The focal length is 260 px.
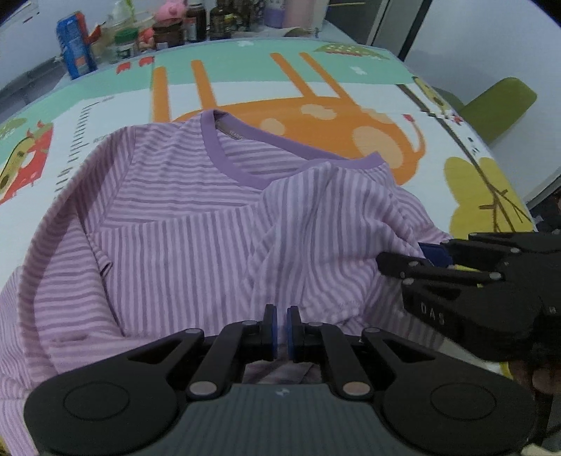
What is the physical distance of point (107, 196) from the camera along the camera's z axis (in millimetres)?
194

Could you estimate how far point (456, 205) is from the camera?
0.29m

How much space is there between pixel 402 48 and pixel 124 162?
1.84 meters

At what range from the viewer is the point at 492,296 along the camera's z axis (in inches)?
3.71

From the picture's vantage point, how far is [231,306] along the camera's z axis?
167 millimetres

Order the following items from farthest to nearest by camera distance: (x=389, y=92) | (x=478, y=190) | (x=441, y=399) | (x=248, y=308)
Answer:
(x=389, y=92) > (x=478, y=190) > (x=248, y=308) > (x=441, y=399)

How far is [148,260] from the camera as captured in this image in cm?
18.2

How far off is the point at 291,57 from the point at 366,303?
1.553ft

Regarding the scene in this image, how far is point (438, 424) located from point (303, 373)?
112mm

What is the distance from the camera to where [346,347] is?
0.258ft

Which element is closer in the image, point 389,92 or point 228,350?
point 228,350

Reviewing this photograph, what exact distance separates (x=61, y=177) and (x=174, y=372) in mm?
316

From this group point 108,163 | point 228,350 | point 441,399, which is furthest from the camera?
point 108,163

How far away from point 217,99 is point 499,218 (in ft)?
1.51

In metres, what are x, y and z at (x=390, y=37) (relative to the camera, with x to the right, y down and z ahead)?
(0.749, -1.417, 1.255)

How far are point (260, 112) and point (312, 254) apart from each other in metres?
0.24

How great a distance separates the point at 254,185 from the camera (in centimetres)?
20.8

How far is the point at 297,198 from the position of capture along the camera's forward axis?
0.17 metres

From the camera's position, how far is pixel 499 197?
0.32 m

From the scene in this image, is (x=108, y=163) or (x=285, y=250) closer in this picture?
(x=285, y=250)

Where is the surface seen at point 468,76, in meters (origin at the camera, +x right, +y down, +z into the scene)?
(1.153, -1.035, 1.040)

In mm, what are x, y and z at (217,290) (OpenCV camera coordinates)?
(-43, 31, 174)
